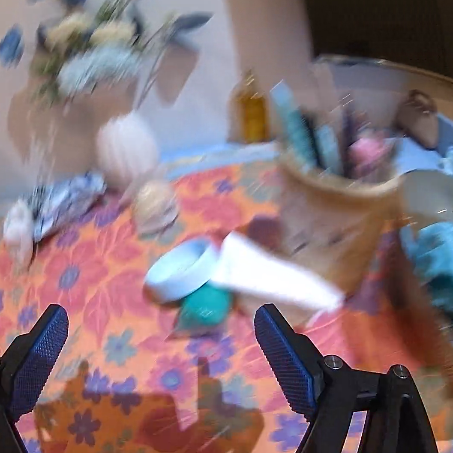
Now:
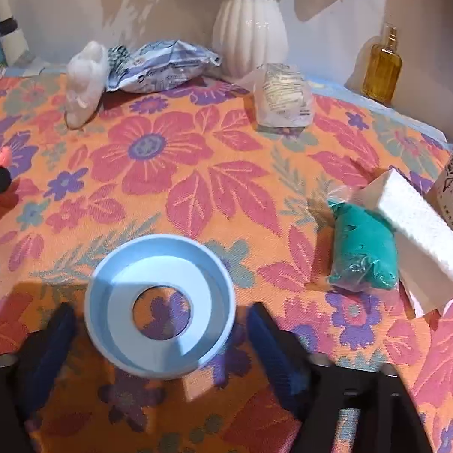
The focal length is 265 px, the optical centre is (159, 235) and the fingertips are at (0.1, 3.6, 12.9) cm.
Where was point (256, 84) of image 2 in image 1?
[131, 199]
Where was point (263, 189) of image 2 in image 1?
[141, 287]
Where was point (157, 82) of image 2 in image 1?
[68, 217]
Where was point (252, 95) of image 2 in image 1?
[133, 207]
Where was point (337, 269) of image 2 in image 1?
[179, 331]
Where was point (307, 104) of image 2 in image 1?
[170, 202]
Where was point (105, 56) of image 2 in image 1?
[26, 213]
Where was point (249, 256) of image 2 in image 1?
[133, 337]
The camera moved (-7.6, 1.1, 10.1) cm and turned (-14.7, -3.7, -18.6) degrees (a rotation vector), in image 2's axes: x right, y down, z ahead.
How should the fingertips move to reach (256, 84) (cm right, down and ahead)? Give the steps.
In image 1: (131, 199)
Lens distortion: too large to triangulate
Estimated depth ≈ 21.1 cm
Right of the camera ≈ 9.2 cm
Down from the camera ≈ -14.5 cm
Offset = (right, down, depth) - fingertips = (9.2, -14.5, 21.1) - (0.1, 3.6, 12.9) = (9.1, -18.1, 8.2) cm
Between the fingers? no
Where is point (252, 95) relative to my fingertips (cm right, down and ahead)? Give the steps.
In image 1: (133, 207)
Lens distortion: too large to triangulate
Estimated depth ≈ 24.2 cm
Right of the camera ≈ 10.0 cm
Down from the camera ≈ -15.0 cm
Offset = (right, down, depth) - fingertips = (10.0, -15.0, 24.2) - (0.1, 3.6, 12.9) = (9.9, -18.6, 11.3) cm
Between the fingers? no
